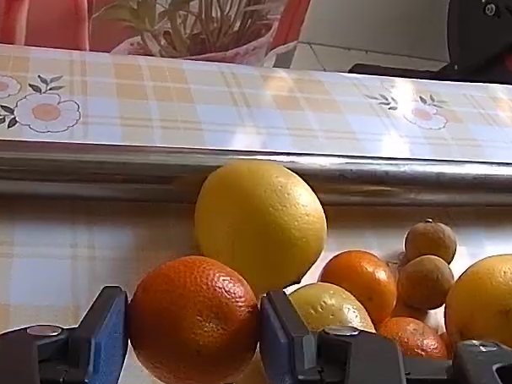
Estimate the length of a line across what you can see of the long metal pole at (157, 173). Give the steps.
True span ~ 2.6 cm
Endpoints: (156, 201), (159, 147)
Span in pixels = sqrt((159 - 156)**2 + (201 - 147)**2) = 54 px
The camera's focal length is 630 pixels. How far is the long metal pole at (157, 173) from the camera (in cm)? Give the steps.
Depth = focal length * true span / span in pixels = 630 * 2.6 / 54 = 30.3 cm
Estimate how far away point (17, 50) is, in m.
0.42
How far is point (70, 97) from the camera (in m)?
0.38
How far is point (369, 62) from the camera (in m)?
1.58
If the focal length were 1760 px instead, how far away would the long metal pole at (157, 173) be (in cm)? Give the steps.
Depth = focal length * true span / span in pixels = 1760 * 2.6 / 54 = 84.7 cm
